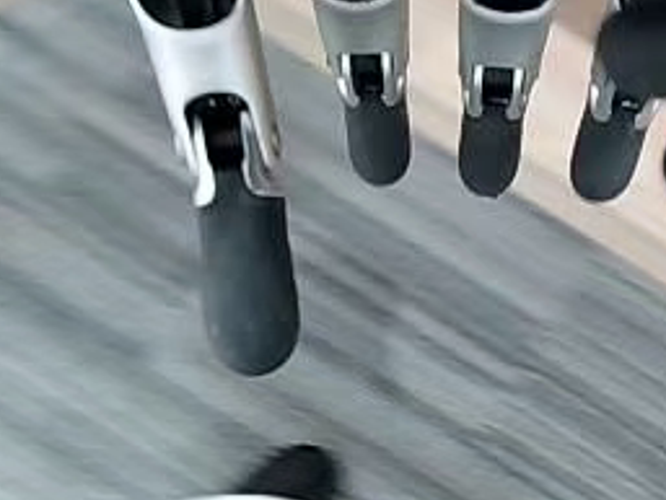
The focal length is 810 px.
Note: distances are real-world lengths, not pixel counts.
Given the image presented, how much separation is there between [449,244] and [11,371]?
34.4 centimetres

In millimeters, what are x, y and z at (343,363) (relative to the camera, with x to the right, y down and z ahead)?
(9, 89, 632)

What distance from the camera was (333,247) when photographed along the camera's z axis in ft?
2.173

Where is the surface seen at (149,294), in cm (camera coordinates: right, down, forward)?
(-13.8, 3.5, 64.2)

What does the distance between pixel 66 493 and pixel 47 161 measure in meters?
0.252

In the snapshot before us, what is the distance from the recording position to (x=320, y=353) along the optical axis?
2.083ft

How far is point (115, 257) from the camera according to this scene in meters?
0.649

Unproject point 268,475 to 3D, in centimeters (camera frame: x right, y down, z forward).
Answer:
(-4.6, 16.0, 57.0)

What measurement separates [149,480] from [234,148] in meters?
0.516

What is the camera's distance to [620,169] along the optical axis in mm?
167

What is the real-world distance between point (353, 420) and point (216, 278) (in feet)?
1.643

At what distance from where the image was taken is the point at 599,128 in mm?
157

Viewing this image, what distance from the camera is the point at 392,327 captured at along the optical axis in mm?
644

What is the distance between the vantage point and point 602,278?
2.179 ft

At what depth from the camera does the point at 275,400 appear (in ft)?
2.038

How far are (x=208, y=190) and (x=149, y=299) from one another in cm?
52.5

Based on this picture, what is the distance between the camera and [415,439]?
61.6 cm

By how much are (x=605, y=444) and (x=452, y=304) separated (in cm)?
16.8
